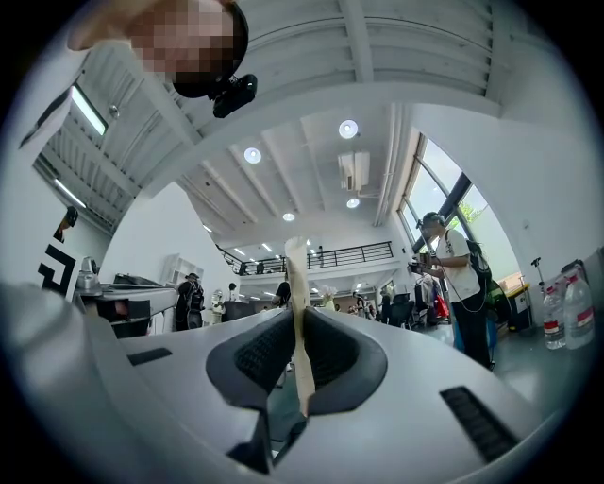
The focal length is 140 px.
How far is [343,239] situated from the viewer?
6123 millimetres

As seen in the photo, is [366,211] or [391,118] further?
[366,211]

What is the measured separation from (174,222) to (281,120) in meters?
3.26

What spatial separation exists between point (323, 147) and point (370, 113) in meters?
1.77

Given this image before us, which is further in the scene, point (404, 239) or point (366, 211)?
point (366, 211)

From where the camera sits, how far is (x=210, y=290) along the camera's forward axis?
11.567 ft

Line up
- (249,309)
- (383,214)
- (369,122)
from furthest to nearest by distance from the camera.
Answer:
(383,214) → (369,122) → (249,309)

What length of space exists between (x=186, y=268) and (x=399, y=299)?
4.31 m

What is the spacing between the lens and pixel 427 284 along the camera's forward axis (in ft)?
9.71

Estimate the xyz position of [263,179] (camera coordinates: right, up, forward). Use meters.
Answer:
(-1.609, 2.426, 5.459)

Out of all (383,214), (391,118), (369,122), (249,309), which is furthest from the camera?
(383,214)

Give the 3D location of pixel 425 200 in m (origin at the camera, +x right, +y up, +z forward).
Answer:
(3.488, 1.081, 3.281)

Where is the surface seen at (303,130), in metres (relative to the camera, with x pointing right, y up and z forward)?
(0.005, 3.226, 3.682)

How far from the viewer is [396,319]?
5.941ft

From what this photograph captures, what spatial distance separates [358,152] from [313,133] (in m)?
1.46

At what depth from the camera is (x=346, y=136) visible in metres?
3.20

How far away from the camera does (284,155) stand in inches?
177.52

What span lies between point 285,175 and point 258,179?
1.22 m

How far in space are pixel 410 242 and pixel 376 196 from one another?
222.5 centimetres

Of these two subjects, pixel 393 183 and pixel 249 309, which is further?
pixel 393 183

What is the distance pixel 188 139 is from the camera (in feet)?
3.60

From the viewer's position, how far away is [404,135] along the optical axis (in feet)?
9.13

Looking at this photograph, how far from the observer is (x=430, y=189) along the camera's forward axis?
2.91 meters
